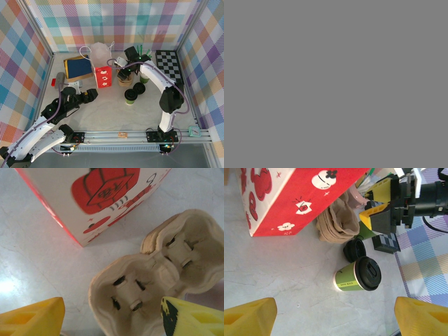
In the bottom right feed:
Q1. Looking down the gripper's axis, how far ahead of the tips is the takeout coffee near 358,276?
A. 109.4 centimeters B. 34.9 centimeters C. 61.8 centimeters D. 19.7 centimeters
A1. D

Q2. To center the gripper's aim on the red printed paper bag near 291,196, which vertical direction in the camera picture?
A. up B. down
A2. A

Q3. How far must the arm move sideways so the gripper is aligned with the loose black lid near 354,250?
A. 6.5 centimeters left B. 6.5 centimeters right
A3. B

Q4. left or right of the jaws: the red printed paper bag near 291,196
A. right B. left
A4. B

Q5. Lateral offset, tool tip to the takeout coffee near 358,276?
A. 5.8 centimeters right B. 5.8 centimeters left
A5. A

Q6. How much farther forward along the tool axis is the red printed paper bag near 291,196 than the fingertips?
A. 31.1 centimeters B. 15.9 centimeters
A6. B

